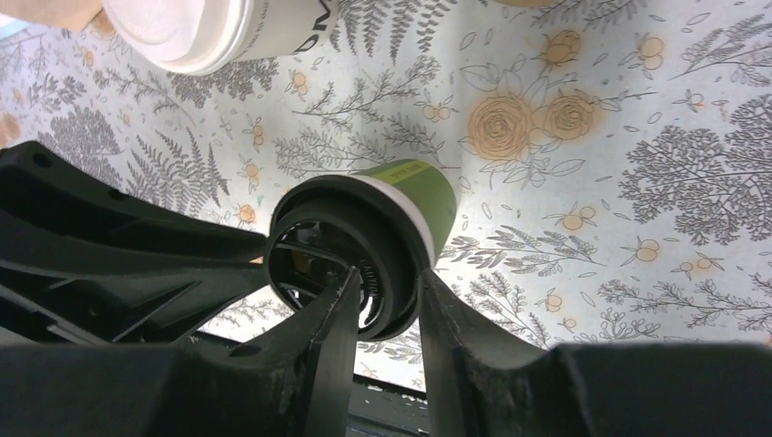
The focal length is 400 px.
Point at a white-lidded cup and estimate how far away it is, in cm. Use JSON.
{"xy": [191, 35], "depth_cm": 17.8}
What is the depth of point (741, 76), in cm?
20.0
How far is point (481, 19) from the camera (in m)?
0.237
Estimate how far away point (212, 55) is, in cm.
18.6
